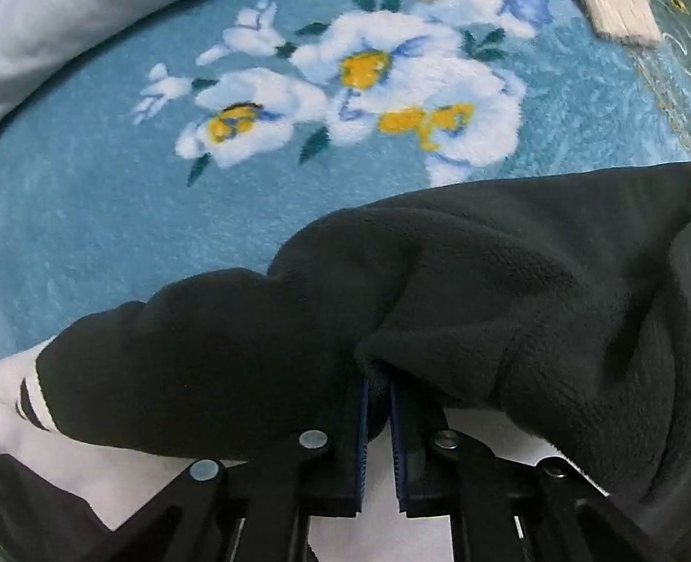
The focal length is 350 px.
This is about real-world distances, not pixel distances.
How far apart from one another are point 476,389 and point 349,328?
0.05 meters

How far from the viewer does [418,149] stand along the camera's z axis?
13.6 cm

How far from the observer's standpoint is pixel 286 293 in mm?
120

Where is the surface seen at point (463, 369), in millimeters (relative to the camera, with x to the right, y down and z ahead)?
(34, 26, 97)

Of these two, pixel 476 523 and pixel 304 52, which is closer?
pixel 476 523

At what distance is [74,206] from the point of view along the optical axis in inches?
5.07

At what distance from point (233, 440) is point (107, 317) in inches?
2.98

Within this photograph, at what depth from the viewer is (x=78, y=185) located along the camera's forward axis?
0.13 m

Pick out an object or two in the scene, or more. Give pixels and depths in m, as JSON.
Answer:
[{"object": "blue floral blanket", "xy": [138, 195], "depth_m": 0.130}, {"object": "black fleece jacket", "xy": [511, 287], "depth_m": 0.101}]

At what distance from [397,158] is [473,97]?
4.8 cm

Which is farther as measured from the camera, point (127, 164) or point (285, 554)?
point (127, 164)

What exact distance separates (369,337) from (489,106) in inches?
4.54

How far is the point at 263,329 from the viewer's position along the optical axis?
11.7 centimetres

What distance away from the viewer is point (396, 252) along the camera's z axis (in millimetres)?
116

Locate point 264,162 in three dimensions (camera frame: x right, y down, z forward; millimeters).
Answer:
(-33, -47, 133)

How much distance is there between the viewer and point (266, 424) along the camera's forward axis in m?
0.12

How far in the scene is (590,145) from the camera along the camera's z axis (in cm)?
13.8

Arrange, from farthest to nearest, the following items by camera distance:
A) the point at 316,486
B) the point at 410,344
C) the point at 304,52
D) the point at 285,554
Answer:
the point at 304,52
the point at 410,344
the point at 316,486
the point at 285,554
